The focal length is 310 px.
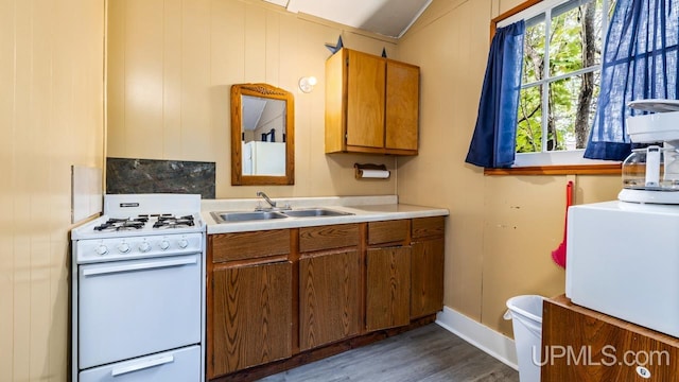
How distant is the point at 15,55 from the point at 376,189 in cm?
249

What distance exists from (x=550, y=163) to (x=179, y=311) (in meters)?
2.21

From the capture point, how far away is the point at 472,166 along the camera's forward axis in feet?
7.39

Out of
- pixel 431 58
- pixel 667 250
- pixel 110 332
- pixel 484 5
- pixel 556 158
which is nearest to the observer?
pixel 667 250

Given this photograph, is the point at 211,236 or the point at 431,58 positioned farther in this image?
the point at 431,58

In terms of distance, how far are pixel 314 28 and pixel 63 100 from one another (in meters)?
1.95

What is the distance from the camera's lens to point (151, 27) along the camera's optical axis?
6.80 ft

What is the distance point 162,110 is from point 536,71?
2.48m

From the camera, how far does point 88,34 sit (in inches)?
61.8

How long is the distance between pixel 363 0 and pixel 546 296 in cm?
250

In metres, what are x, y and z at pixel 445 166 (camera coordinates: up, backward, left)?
(0.20, -2.49, -0.85)

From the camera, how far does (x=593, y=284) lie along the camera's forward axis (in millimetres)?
1003

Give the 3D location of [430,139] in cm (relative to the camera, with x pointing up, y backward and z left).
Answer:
(44, -263, -78)

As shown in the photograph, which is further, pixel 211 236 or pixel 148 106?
pixel 148 106

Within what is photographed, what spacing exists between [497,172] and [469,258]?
67cm

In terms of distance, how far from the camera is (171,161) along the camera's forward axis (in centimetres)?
216

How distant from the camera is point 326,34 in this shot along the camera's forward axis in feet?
8.80

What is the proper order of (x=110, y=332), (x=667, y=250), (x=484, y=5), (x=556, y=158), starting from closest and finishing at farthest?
(x=667, y=250), (x=110, y=332), (x=556, y=158), (x=484, y=5)

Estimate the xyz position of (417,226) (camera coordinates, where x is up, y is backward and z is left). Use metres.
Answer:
(-0.27, -2.31, -0.59)

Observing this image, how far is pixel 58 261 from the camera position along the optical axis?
1.23m

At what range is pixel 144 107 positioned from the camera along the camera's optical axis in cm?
207

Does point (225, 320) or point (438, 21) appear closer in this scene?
point (225, 320)

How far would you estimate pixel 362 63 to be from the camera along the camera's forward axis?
2.46 m
